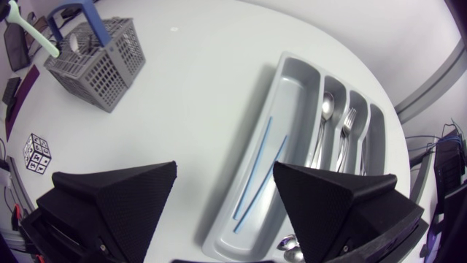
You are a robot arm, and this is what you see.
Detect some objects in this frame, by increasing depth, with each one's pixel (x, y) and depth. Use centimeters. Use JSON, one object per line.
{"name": "silver spoon", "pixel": [295, 255], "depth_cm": 17.7}
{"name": "silver spoon", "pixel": [290, 241], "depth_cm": 18.2}
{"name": "blue chopstick", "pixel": [240, 205], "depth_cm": 21.7}
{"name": "blue chopstick", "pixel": [263, 185], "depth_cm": 23.2}
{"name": "silver spoon", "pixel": [327, 105], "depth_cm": 28.1}
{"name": "silver fork", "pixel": [349, 118], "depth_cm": 28.2}
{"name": "gray cutlery tray", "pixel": [294, 101], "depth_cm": 30.3}

